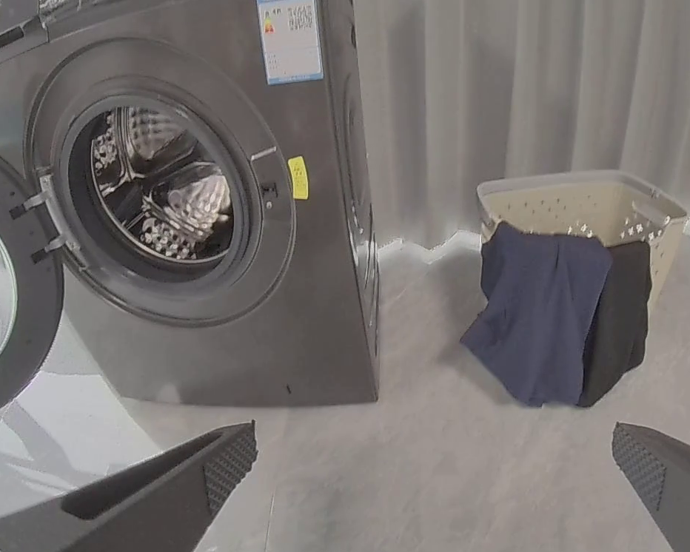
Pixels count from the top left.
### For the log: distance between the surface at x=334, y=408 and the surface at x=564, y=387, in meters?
approx 0.44 m

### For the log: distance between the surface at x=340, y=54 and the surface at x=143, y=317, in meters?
approx 0.54 m

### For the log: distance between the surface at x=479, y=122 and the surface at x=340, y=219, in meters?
approx 0.68 m

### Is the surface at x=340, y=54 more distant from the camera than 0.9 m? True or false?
False.

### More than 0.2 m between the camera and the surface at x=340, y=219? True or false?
True.

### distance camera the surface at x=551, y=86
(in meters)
Roughly 0.86 m.

